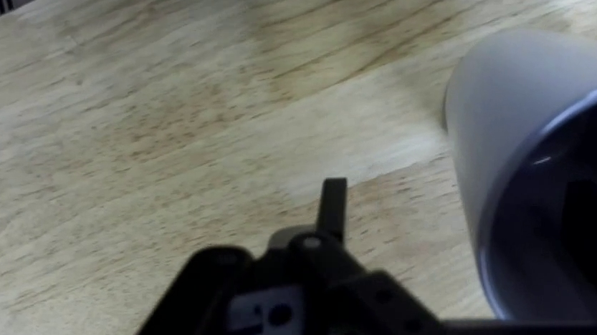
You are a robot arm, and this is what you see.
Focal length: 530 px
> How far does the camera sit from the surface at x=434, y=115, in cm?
Around 24.2cm.
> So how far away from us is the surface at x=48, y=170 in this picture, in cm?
Around 28.2cm.
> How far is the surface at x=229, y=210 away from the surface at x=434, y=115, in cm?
Around 11.5cm.
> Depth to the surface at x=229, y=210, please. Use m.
Around 0.277m.
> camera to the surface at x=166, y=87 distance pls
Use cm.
Around 25.6cm.
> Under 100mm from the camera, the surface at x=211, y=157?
No.
